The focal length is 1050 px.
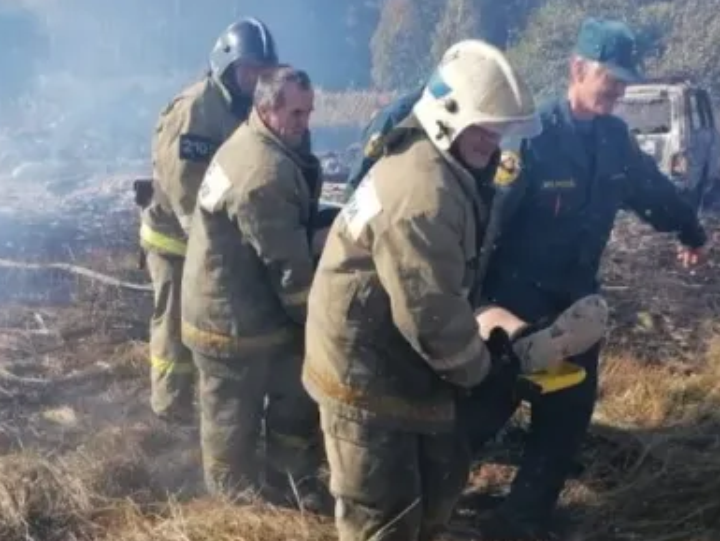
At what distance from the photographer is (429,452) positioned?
3092 millimetres

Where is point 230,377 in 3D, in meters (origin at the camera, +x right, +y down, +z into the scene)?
(-0.48, 0.40, 3.97)

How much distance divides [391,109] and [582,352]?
146 cm

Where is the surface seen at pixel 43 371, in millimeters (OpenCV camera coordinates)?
(-1801, 576, 6050)

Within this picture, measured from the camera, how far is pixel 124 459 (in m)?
4.40

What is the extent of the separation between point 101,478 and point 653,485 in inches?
86.0

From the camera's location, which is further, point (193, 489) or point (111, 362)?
point (111, 362)

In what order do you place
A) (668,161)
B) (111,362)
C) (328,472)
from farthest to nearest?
(668,161) → (111,362) → (328,472)

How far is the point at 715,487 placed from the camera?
13.2ft

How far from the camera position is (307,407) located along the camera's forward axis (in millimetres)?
4104

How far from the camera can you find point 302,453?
13.6 ft

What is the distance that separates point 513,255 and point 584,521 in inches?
41.7

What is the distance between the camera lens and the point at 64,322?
7057 mm

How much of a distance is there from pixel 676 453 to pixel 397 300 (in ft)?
6.99

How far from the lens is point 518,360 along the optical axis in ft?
10.4

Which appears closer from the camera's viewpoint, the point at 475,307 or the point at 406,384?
the point at 406,384

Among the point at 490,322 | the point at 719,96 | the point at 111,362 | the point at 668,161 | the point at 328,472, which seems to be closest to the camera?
the point at 490,322

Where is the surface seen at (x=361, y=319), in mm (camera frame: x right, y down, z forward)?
(5, 135, 2923)

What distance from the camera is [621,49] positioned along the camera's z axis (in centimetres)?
364

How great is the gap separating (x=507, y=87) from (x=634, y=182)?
1.40 meters

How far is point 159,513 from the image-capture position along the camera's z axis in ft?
12.9

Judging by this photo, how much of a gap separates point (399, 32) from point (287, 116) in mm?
29730

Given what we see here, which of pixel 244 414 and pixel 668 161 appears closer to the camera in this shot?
pixel 244 414
